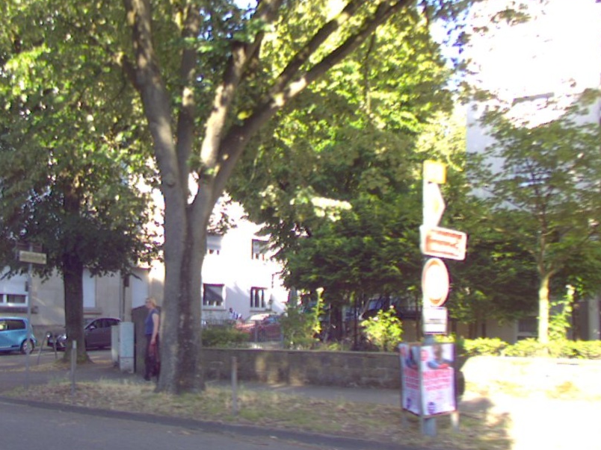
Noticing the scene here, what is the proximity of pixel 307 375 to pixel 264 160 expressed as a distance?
457 cm

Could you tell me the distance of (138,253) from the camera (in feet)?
63.4

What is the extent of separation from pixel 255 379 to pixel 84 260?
6.10m

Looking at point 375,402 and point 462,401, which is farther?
point 375,402

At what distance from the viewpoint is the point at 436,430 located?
10587 mm

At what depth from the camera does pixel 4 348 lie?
26425mm

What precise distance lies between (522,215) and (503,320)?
8075mm

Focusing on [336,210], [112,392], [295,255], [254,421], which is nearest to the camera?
[254,421]

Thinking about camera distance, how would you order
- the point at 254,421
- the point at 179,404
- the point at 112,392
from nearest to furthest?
the point at 254,421, the point at 179,404, the point at 112,392

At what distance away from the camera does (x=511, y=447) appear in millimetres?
9431

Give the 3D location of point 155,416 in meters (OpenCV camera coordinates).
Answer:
(-2.25, 2.93, 11.37)

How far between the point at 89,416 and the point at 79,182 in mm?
10006

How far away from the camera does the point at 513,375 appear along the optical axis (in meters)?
13.4

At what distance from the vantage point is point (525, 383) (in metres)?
13.3

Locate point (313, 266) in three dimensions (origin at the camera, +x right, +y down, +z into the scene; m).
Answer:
(0.40, 1.42, 27.10)

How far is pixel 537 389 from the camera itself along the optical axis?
1320cm

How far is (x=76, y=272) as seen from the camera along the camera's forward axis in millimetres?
20597

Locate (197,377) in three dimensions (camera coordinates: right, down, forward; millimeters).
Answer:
(-1742, 2547, 12662)

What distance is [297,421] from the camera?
1097 centimetres

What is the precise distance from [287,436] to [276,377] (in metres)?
5.37

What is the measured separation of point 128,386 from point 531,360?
310 inches

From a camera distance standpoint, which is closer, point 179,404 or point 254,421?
point 254,421

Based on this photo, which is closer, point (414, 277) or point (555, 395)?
point (555, 395)
